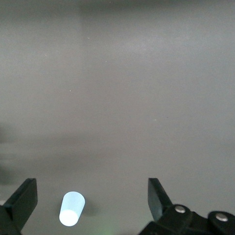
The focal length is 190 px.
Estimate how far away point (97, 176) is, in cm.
61.9
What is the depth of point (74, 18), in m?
0.518
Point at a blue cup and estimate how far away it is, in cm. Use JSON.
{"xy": [72, 209], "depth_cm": 55.6}
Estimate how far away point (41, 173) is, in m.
0.628
